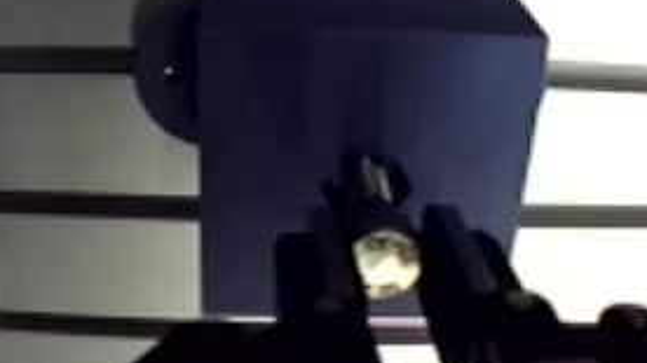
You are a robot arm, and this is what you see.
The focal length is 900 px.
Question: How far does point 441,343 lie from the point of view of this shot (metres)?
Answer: 0.162 m

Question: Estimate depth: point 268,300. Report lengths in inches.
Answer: 8.5 in

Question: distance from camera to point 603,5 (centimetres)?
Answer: 25.6 cm

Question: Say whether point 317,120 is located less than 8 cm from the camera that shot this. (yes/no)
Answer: no

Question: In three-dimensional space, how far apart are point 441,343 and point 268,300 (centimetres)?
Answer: 6.3 cm

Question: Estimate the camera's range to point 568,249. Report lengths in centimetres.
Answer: 30.0 cm

